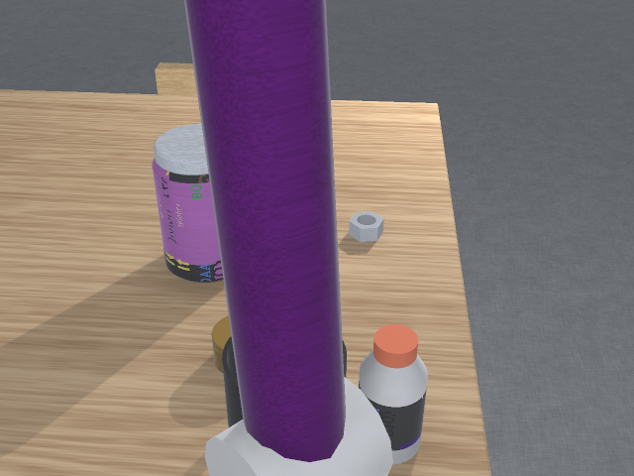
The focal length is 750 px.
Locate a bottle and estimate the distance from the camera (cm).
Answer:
[396,387], 50.3 cm

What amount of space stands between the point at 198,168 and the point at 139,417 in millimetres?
216

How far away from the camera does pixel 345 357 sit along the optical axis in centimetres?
49.1

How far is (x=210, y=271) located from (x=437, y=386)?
0.789ft

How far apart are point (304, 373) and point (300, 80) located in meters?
0.114

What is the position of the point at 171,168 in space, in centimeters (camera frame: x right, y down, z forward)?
(-12.8, -6.1, 65.6)

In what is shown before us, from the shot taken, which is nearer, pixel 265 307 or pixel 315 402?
pixel 265 307

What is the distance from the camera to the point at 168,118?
1.037 metres

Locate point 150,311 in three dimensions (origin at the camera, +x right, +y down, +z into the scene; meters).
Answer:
(-0.154, 0.068, 0.686)

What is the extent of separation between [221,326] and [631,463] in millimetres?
1226

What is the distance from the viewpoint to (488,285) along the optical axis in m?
2.034

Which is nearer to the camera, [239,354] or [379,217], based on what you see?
[239,354]

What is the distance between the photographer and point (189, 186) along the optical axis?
2.156 feet

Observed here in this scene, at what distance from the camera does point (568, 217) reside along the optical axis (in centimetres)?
232.2

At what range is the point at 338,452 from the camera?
1.040 feet

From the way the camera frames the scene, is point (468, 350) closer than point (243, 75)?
No

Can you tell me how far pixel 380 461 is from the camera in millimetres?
331

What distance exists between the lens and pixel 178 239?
693mm

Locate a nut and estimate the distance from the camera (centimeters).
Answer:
(366, 226), 77.6 centimeters
